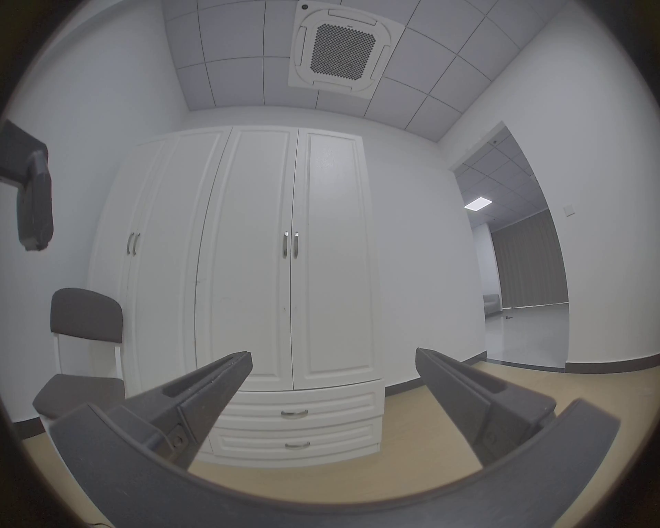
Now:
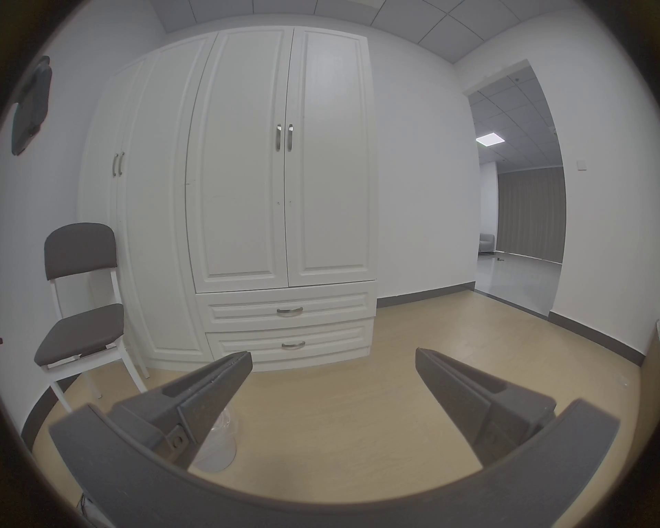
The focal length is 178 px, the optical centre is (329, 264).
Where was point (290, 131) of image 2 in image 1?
[296, 237]
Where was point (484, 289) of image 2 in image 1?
[498, 357]
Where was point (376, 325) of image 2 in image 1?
[385, 420]
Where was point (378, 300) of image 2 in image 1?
[386, 389]
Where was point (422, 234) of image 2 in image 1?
[427, 315]
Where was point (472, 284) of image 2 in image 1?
[484, 354]
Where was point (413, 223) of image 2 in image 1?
[416, 306]
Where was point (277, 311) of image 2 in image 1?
[282, 414]
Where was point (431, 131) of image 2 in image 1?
[424, 213]
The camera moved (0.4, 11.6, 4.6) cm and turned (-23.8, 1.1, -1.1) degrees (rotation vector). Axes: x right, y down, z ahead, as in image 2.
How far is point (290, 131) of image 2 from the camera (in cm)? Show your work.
In image 1: (296, 237)
Lens distortion: too large to triangulate
Depth ≈ 59.5 cm
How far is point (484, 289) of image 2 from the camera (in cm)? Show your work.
In image 1: (498, 357)
Lens distortion: too large to triangulate
Depth ≈ 173.1 cm
